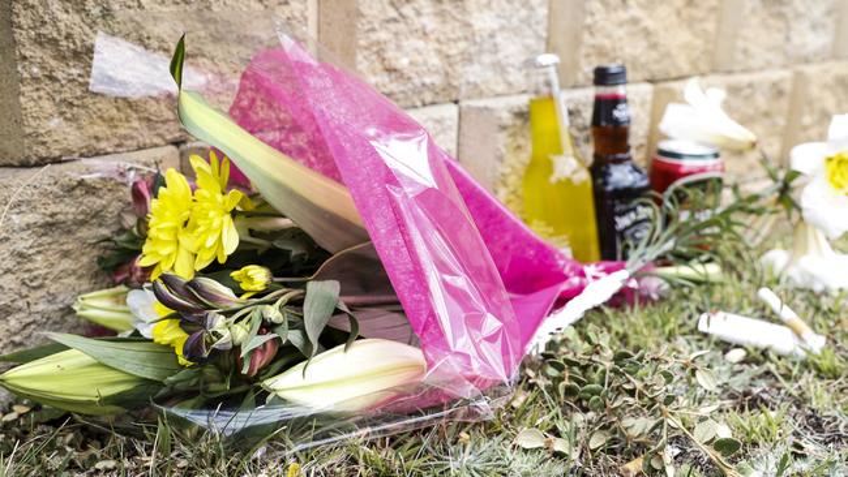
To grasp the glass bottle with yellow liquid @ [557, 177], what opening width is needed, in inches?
Roughly 2.6in
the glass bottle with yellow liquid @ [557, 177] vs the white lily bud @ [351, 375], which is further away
The glass bottle with yellow liquid
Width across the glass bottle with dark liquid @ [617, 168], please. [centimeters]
Roughly 5.2cm
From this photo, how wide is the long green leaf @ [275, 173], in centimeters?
Roughly 3.6cm
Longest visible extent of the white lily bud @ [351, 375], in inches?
Roughly 5.0in
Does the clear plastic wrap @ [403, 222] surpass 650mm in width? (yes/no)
No
